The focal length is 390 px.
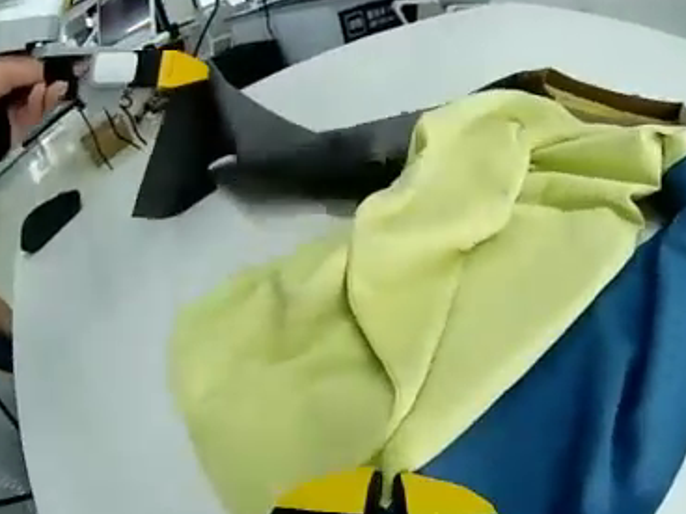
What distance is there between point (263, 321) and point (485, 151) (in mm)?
145

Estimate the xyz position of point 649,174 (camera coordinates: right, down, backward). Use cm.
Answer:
(16.9, -5.2, -16.8)

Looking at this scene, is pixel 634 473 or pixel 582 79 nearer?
pixel 634 473

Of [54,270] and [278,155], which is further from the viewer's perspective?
[54,270]

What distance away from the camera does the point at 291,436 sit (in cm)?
13.7

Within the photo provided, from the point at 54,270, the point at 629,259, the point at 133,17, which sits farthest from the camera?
the point at 133,17

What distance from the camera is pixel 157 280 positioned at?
0.25 metres

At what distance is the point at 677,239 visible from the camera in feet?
0.48

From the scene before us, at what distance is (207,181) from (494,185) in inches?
8.82

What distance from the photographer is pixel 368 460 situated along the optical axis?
0.391ft

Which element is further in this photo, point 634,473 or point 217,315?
point 217,315

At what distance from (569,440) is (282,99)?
1.502ft

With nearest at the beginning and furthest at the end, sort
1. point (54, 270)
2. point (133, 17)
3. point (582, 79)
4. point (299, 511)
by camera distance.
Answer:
point (299, 511) < point (54, 270) < point (582, 79) < point (133, 17)

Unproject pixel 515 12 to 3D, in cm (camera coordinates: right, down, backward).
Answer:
(37.0, -57.1, -70.7)

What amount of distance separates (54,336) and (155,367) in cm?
12.8

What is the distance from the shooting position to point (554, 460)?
0.11 meters

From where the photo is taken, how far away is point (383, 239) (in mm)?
173

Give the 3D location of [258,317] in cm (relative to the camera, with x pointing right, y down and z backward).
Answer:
(-3.9, 2.7, -17.8)

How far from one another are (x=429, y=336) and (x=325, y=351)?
0.144 ft

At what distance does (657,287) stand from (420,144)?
14.5cm

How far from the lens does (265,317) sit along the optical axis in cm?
17.6

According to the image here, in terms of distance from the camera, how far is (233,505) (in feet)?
0.41

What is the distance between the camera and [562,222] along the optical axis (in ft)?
0.56
